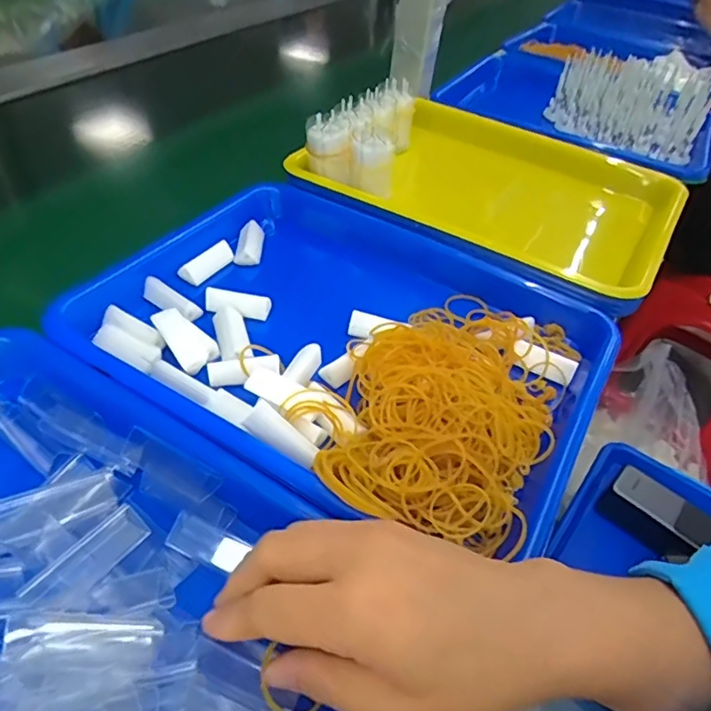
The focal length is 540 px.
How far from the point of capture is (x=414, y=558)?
0.691 feet

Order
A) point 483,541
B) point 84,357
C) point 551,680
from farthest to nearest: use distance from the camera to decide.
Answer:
1. point 84,357
2. point 483,541
3. point 551,680

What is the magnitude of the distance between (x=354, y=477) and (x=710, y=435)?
1.25m

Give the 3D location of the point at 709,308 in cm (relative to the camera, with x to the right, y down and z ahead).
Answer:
(71.6, -9.6, 109.9)

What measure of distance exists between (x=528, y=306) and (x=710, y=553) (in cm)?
21.1

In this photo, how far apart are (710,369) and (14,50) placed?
1.94 m

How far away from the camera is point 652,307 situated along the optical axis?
1.13 meters

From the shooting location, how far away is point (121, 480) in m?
0.30

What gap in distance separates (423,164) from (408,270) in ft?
0.93

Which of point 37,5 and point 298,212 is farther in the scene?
point 37,5

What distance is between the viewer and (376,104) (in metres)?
0.52

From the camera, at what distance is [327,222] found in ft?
1.57

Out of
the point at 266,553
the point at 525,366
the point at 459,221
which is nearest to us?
the point at 266,553

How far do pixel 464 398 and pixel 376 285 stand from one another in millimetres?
194

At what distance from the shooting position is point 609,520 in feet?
2.18

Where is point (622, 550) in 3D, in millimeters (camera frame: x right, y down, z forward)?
(322, 234, 655)

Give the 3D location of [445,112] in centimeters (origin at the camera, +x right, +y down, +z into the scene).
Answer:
(10.3, -27.9, 62.4)

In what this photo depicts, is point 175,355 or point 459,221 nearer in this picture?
point 175,355

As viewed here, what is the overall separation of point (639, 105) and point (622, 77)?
7.27 inches

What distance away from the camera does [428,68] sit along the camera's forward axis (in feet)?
2.10

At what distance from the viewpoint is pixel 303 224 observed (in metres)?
0.49

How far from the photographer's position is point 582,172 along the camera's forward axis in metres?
0.59
